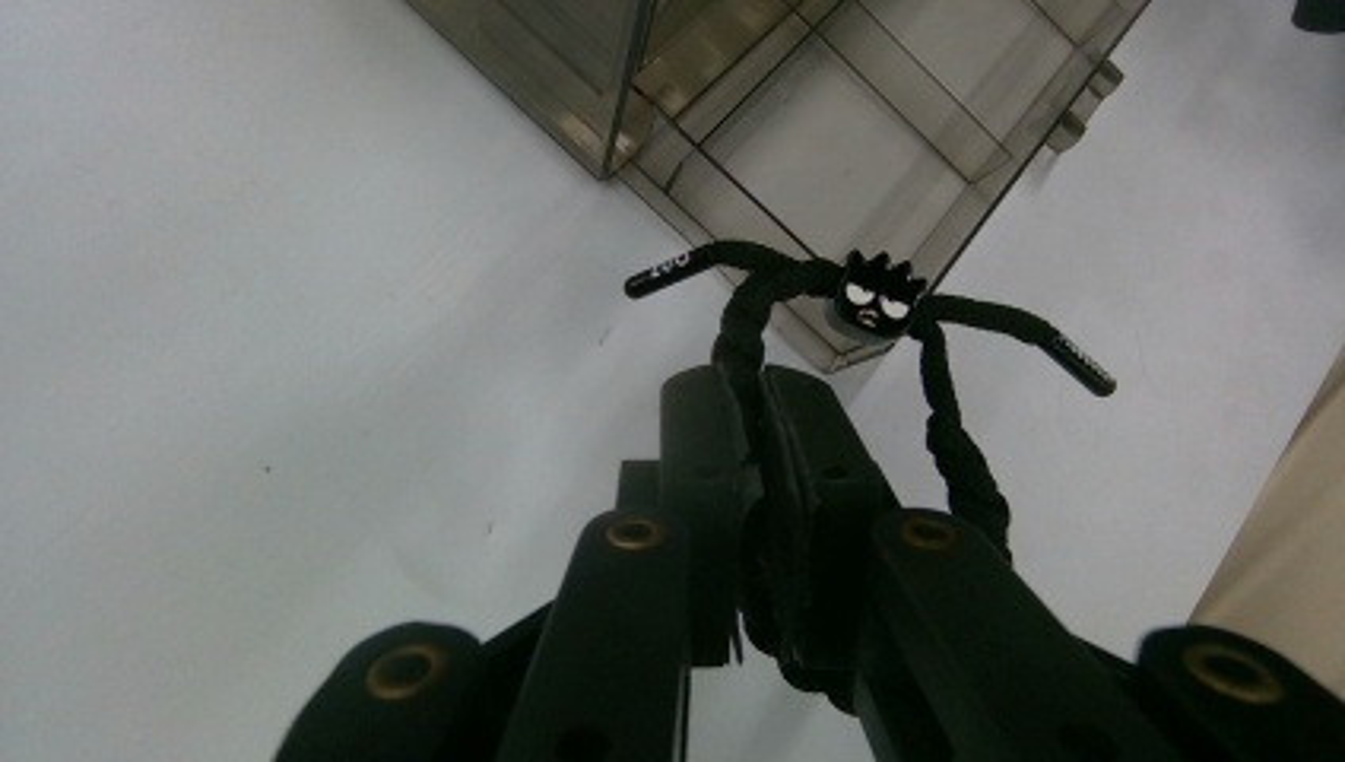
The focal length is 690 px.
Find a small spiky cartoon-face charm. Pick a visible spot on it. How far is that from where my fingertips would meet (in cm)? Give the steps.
Where the fingertips would meet: at (735, 420), depth ~ 11.2 cm
Small spiky cartoon-face charm: at (880, 293), depth ~ 10.5 cm
Ahead = object depth - fingertip depth = 10.5 - 11.2 = -0.7 cm
Right of the fingertips ~ 2.2 cm
Down from the fingertips ~ -2.0 cm
Distance = sqrt(ahead**2 + right**2 + down**2) = sqrt((-0.7)**2 + 2.2**2 + (-2.0)**2) = 3.1 cm
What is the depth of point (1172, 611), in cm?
19.7
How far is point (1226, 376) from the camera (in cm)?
21.6
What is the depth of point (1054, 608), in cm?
18.9
